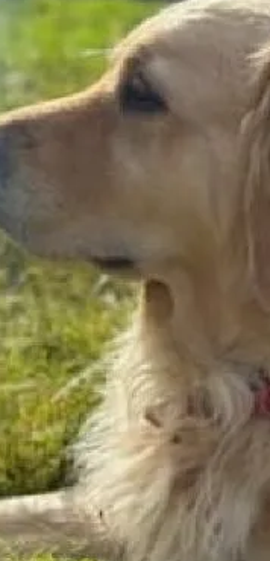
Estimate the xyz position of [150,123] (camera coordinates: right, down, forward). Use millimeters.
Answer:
(26, -252, 2606)

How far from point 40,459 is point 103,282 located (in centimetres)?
113

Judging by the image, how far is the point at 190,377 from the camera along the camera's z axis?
8.87 ft

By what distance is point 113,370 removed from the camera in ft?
9.95

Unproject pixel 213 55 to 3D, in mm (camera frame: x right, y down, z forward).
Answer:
(125, -359, 2579)

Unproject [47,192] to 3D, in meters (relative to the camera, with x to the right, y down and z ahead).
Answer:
(-0.14, -0.14, 2.65)

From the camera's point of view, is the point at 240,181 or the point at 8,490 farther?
the point at 8,490

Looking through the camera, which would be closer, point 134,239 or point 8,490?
point 134,239

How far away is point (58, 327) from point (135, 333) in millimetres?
1139

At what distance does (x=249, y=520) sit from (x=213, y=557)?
0.31 ft

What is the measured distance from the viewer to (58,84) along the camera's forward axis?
757 cm

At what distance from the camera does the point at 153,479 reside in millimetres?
2739

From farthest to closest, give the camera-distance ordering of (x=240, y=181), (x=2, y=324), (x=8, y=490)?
(x=2, y=324) > (x=8, y=490) > (x=240, y=181)

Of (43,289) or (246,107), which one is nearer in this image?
(246,107)

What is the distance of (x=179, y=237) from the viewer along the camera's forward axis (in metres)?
2.60

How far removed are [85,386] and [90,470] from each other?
0.58 m

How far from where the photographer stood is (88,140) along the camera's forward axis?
265 centimetres

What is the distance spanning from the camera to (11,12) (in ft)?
46.0

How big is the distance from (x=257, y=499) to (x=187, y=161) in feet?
1.79

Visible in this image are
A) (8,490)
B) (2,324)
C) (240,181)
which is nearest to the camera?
(240,181)

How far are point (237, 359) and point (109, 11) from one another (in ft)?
39.0

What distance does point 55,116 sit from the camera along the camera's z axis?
8.84 ft

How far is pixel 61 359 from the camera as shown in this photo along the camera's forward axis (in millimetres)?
3875
